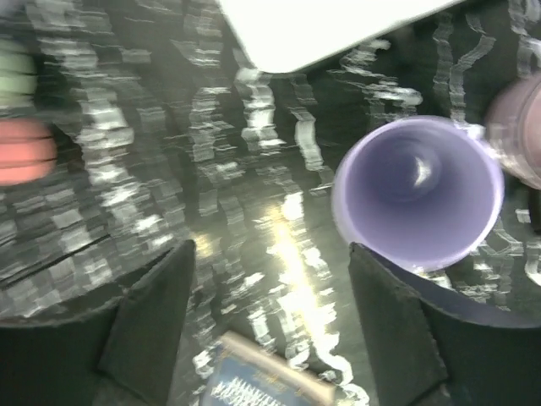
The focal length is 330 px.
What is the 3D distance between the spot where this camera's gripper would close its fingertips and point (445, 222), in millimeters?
130

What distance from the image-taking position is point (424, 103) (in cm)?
29.0

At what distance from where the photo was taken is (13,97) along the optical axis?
410 millimetres

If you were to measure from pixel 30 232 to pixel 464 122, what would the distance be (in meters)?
0.58

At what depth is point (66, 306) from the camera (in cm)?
8.0

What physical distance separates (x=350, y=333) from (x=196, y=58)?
1.113 ft

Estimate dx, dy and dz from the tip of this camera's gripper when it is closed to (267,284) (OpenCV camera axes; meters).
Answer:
(-0.005, 0.070, 0.231)

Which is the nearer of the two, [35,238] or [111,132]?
[111,132]

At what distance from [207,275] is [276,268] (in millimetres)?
92

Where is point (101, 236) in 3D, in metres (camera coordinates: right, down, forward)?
(-0.234, 0.041, 0.448)

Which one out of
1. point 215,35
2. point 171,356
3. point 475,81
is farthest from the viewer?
point 215,35

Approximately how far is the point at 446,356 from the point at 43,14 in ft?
1.75

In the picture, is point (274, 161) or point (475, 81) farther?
point (274, 161)

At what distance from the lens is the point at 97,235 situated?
0.45 metres

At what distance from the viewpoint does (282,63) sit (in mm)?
291

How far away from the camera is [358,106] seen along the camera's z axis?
1.011ft

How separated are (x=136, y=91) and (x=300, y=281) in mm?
288

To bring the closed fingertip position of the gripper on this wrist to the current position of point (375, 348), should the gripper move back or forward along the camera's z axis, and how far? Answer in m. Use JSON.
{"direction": "back", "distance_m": 0.036}

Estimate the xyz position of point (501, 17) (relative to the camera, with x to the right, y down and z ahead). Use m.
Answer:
(0.181, -0.150, 0.260)

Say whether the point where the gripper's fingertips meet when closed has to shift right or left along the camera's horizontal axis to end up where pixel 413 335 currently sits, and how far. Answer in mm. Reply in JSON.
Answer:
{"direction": "right", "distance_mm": 36}

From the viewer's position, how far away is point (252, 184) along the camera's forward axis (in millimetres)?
360

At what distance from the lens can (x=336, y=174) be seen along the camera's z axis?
1.076 feet

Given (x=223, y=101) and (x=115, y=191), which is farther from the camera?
(x=115, y=191)

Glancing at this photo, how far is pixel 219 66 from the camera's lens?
0.34 m

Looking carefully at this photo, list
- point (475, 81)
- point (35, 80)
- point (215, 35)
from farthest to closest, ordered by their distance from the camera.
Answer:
point (35, 80), point (215, 35), point (475, 81)

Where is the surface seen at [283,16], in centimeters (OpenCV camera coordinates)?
(0.8, -15.1, 26.2)

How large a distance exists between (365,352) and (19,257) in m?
0.53
